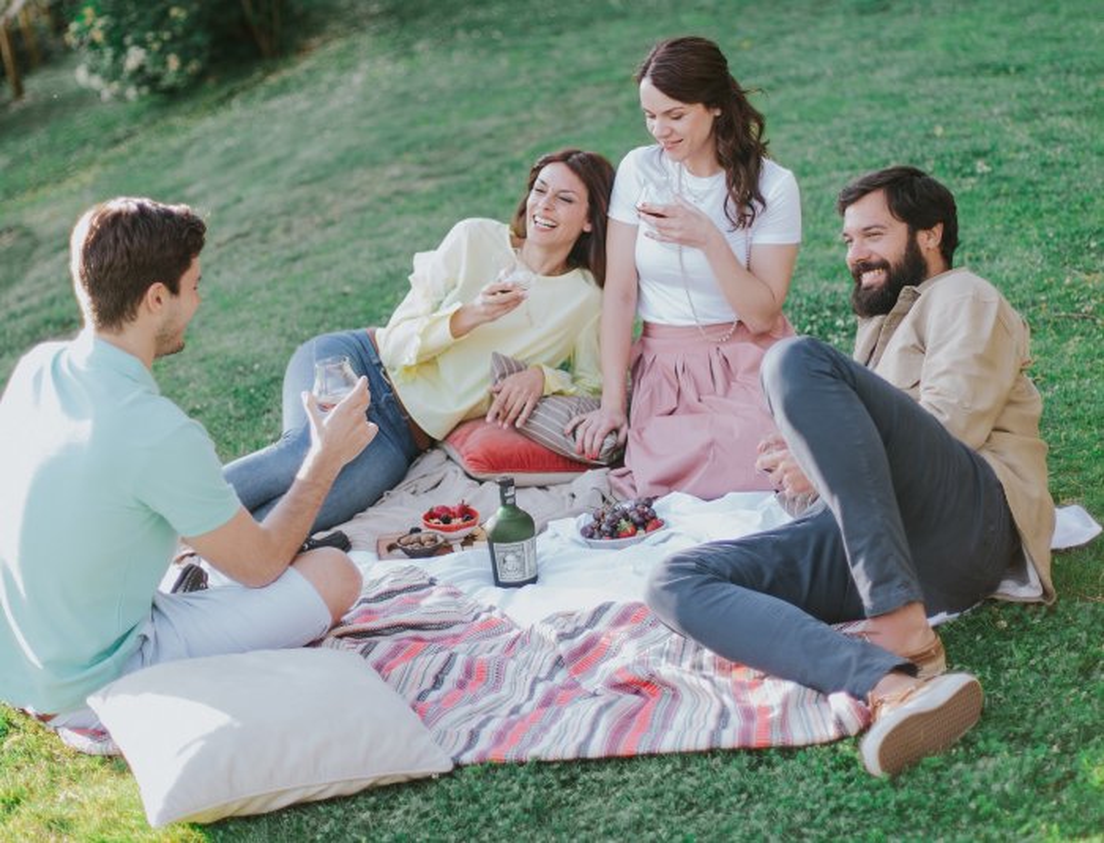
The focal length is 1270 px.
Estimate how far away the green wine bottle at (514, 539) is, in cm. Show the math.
Opposite edges: (508, 478), (511, 588)
True size across the line of sight ≈ 38.5 cm
Size in the image = √((511 - 508)² + (588 - 478)²) = 110 px
Depth = focal length · true size / size in the image = 1270 · 38.5 / 110 = 444.5 cm
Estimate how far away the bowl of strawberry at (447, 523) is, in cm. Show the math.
Opposite edges: (421, 524), (480, 519)
True size across the line of sight ≈ 23.3 cm
Size in the image = √((480 - 421)² + (524 - 519)²) = 59 px
Depth = focal length · true size / size in the image = 1270 · 23.3 / 59 = 501.5 cm
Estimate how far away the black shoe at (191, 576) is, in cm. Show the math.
Opposite edges: (170, 587), (207, 587)
True size across the line of sight ≈ 12.9 cm
Size in the image = 207 - 170 = 37 px
Depth = focal length · true size / size in the image = 1270 · 12.9 / 37 = 442.8 cm
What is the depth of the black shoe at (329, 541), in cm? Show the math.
Opposite edges: (303, 544), (351, 545)
True size across the line of sight ≈ 19.1 cm
Size in the image = √((351 - 303)² + (545 - 544)²) = 48 px
Depth = focal length · true size / size in the image = 1270 · 19.1 / 48 = 505.4 cm
